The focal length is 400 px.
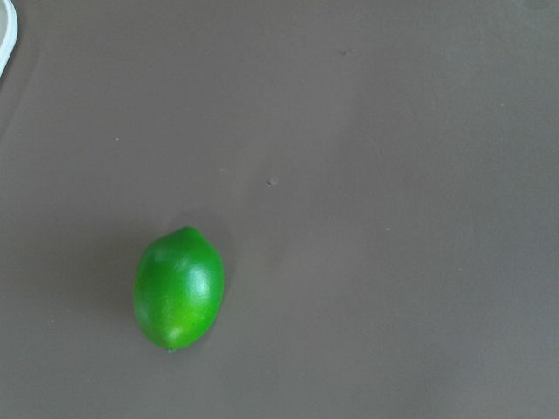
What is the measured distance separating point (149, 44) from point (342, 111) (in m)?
0.146

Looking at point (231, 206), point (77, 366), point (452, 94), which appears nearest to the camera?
point (452, 94)

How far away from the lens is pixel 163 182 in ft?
0.919

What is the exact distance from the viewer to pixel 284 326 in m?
0.258

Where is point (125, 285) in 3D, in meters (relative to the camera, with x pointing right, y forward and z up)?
(-0.109, 0.284, -0.054)

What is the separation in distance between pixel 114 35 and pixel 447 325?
0.976 feet

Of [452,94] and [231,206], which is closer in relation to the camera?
[452,94]

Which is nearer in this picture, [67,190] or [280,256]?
[280,256]

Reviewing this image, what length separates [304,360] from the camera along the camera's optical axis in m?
0.254

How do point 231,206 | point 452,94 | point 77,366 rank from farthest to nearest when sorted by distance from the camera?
point 77,366, point 231,206, point 452,94

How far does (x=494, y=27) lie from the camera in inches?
9.34

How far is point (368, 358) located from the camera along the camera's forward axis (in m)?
0.246

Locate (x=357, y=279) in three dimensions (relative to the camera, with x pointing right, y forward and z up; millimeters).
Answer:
(48, 249, -44)

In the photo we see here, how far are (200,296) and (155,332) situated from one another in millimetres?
34

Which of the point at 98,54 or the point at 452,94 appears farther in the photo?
the point at 98,54

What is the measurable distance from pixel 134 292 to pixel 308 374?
0.118m

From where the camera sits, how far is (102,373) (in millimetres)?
285

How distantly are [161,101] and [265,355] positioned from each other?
0.611ft

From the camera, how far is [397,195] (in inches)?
9.68

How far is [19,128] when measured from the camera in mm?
307

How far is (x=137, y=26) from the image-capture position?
0.289 meters

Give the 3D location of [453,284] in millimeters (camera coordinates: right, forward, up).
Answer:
(102, 237, -45)

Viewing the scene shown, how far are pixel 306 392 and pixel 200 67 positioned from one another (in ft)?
0.738
